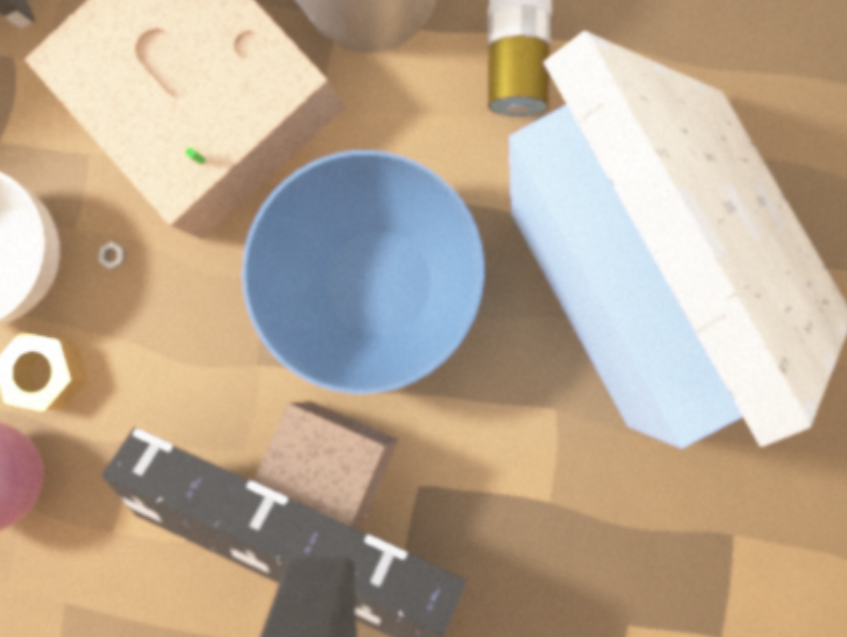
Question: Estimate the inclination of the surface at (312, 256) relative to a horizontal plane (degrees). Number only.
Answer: 44

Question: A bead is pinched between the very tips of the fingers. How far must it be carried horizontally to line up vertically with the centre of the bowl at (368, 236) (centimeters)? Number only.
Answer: 13.7

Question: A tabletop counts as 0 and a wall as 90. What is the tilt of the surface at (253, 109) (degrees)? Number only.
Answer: 0

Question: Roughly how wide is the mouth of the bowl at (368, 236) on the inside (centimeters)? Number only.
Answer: 11.6

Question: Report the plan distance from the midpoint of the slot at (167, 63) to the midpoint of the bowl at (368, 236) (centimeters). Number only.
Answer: 15.4

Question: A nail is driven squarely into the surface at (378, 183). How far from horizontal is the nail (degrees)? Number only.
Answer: 31

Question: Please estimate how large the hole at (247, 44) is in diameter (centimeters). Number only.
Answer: 1.5

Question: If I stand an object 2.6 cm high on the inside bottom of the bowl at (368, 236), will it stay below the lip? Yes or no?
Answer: yes

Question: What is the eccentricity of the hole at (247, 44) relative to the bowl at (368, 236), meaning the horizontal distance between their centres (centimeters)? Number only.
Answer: 13.6

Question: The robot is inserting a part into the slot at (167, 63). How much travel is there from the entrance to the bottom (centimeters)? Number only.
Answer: 0.5

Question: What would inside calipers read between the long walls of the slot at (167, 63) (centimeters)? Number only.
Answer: 2.2

